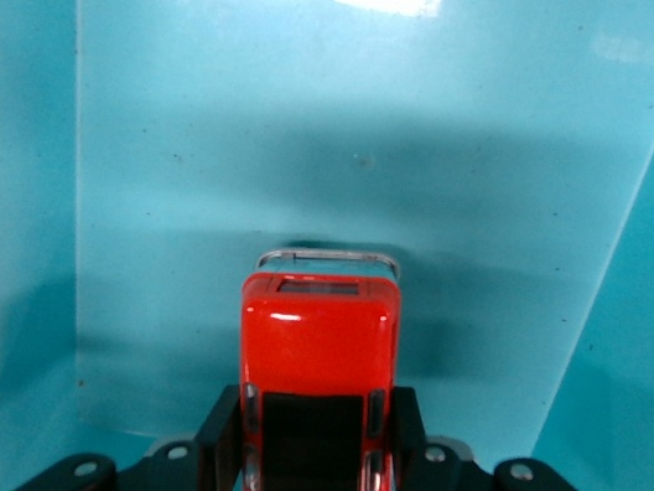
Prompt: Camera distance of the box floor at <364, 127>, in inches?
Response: Somewhere near 6.6 in.

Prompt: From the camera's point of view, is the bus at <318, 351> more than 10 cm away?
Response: yes

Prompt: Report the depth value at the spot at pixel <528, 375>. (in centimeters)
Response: The camera is 19.7 cm from the spot at pixel <528, 375>.

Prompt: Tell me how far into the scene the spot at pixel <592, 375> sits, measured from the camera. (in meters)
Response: Depth: 0.179 m.

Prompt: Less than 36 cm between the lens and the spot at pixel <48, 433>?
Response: yes

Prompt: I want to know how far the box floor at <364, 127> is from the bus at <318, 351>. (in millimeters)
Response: Somewhere around 79 mm.

